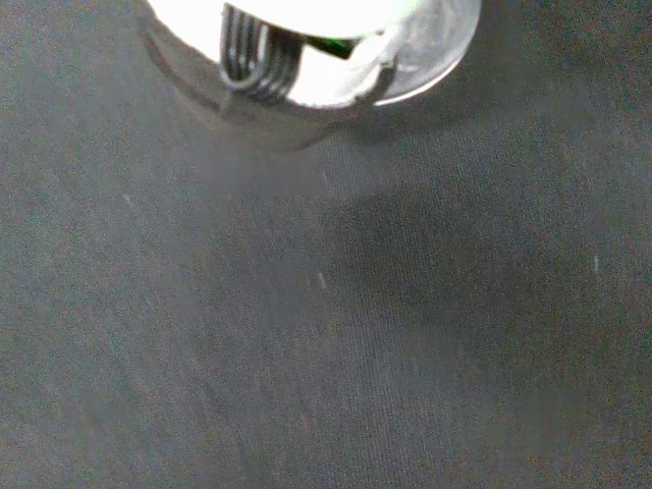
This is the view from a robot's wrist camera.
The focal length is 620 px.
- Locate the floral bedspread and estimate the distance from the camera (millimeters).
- No floral bedspread in this image.
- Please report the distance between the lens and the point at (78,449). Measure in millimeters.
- 139 millimeters.
